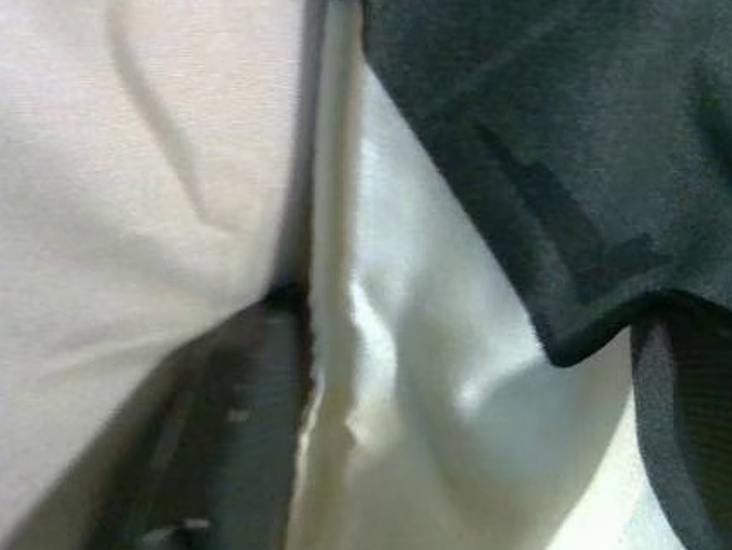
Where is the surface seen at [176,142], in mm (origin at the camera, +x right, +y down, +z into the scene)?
(-25, -18, 95)

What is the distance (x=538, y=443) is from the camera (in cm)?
10.9

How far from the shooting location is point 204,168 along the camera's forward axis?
0.09 m

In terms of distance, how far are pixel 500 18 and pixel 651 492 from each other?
84 mm

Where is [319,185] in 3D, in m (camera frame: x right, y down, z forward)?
(-0.006, -0.012, 0.093)

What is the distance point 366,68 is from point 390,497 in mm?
62

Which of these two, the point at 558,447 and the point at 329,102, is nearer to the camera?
the point at 329,102

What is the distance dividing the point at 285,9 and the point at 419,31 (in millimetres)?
17

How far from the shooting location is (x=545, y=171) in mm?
95

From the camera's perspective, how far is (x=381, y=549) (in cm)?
10.8

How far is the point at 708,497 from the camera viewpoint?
0.09 metres

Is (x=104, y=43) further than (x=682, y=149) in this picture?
No

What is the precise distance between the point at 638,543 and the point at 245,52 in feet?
0.34

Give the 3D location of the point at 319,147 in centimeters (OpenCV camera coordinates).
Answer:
(-0.6, -1.7, 9.1)

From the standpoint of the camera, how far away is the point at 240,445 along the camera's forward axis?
80mm

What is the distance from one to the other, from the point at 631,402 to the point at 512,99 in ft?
0.18

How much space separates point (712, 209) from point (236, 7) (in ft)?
0.26

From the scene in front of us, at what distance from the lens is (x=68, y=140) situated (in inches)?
2.99

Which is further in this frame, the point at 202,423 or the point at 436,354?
the point at 436,354

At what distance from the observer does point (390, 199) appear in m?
0.09

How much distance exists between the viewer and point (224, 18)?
3.45 inches
